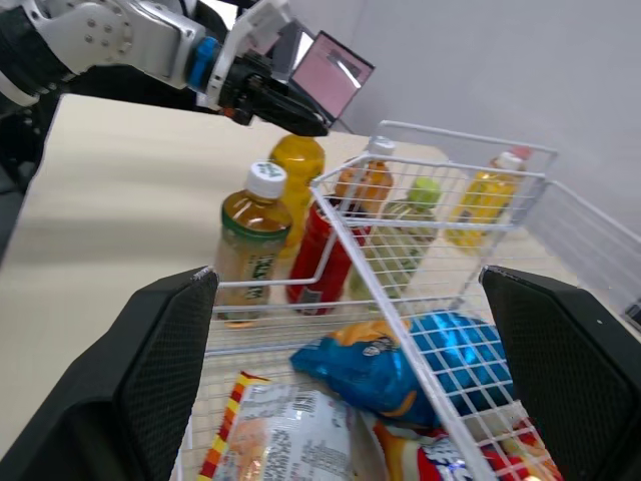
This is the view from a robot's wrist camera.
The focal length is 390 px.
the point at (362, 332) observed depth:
28.3 centimeters
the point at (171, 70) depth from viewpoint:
33.8 centimeters
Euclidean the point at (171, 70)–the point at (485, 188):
40.9 centimeters
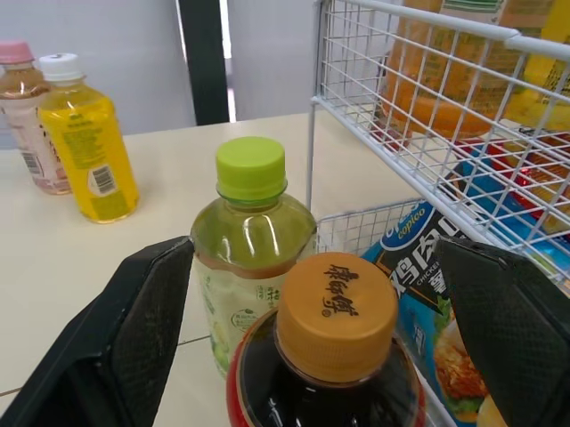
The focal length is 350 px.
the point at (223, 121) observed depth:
73.3 centimeters
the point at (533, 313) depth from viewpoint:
6.3 centimeters
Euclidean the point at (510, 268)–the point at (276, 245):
9.5 centimeters
